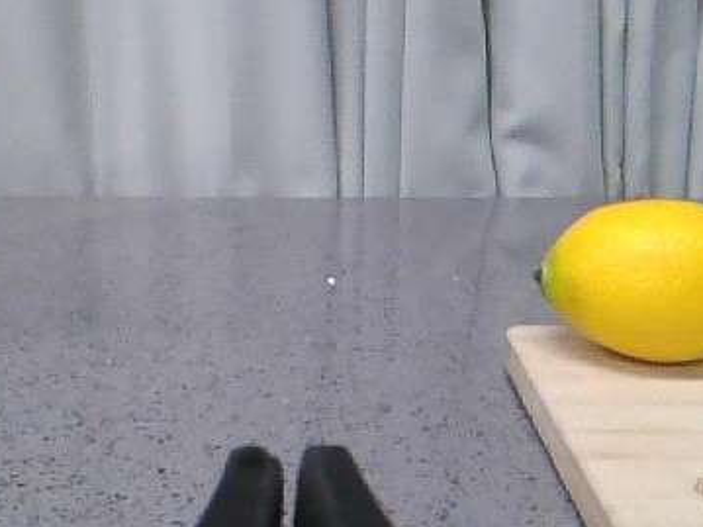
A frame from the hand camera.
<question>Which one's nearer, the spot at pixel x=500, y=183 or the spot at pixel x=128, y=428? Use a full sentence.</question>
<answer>From the camera's viewpoint, the closer of the spot at pixel x=500, y=183 and the spot at pixel x=128, y=428 is the spot at pixel x=128, y=428.</answer>
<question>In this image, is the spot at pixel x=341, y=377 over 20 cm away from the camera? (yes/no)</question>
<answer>Yes.</answer>
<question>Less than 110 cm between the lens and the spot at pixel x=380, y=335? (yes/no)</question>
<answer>Yes.</answer>
